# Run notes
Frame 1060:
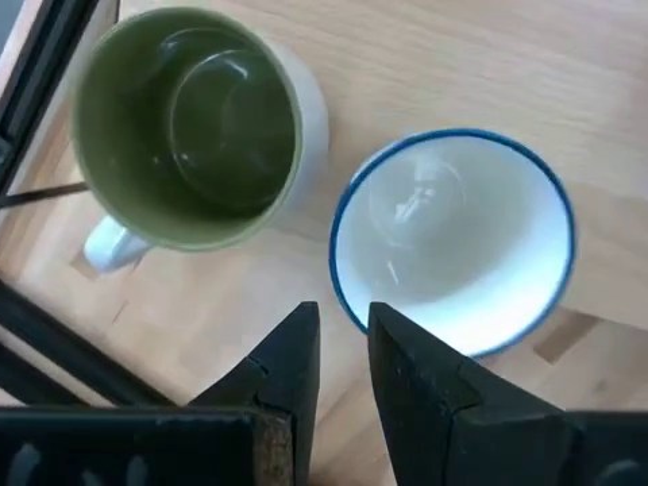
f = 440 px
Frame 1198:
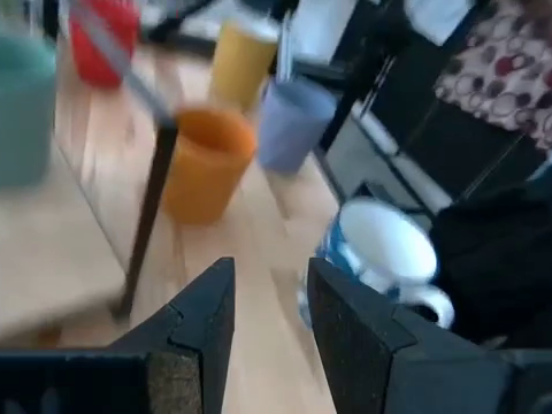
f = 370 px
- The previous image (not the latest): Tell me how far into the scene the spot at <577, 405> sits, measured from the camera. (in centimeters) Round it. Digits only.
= 33
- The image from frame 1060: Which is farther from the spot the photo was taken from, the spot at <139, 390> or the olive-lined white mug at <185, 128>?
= spot at <139, 390>
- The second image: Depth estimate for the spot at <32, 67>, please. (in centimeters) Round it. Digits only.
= 27
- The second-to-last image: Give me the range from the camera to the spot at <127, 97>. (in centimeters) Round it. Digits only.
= 20
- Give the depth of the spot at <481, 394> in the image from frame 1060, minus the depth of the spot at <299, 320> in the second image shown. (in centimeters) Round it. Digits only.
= -28
